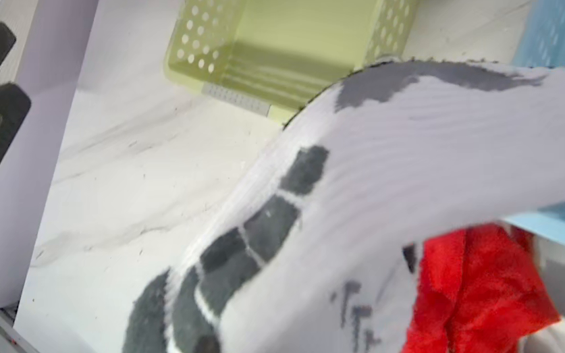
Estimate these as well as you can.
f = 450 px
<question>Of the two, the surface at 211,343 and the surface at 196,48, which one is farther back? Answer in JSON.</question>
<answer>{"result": "surface at 196,48"}</answer>
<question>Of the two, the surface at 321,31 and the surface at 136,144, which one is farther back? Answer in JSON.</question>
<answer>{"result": "surface at 136,144"}</answer>
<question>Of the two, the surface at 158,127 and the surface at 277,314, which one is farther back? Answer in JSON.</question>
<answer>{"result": "surface at 158,127"}</answer>
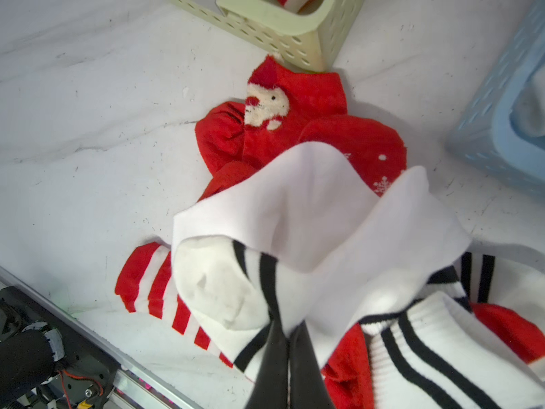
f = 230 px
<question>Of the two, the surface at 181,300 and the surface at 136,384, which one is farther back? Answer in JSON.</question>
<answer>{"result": "surface at 136,384"}</answer>
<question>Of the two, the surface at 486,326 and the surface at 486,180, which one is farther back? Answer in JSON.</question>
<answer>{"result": "surface at 486,180"}</answer>
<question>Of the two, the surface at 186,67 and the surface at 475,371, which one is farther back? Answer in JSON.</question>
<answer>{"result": "surface at 186,67"}</answer>
